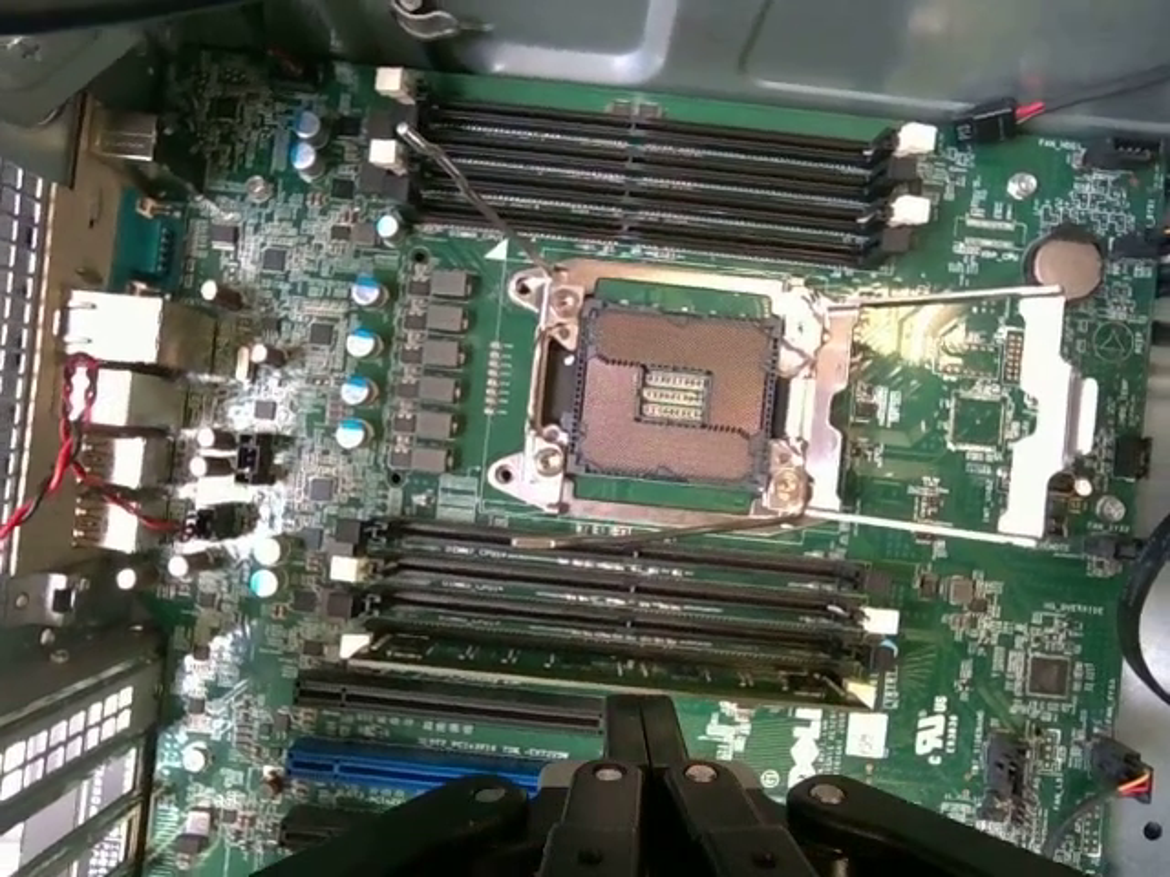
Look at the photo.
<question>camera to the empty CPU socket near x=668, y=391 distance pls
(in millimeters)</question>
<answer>215</answer>
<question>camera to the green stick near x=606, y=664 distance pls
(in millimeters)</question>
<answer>202</answer>
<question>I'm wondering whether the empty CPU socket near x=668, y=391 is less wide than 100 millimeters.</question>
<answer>yes</answer>
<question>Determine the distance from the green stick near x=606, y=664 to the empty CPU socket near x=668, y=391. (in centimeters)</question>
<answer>8.1</answer>
